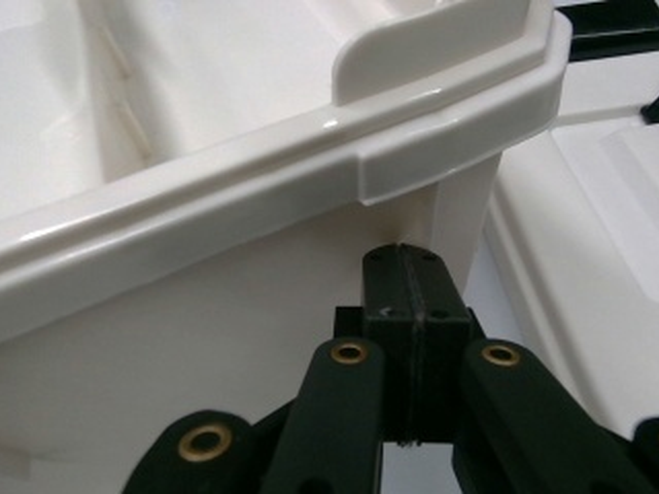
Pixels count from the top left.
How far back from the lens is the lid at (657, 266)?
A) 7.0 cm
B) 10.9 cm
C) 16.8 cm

C

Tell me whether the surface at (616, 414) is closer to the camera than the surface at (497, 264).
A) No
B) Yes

B

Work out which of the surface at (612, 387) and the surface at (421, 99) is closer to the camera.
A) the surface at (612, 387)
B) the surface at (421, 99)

B

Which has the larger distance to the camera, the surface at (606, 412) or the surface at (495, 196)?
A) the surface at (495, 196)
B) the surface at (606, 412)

A

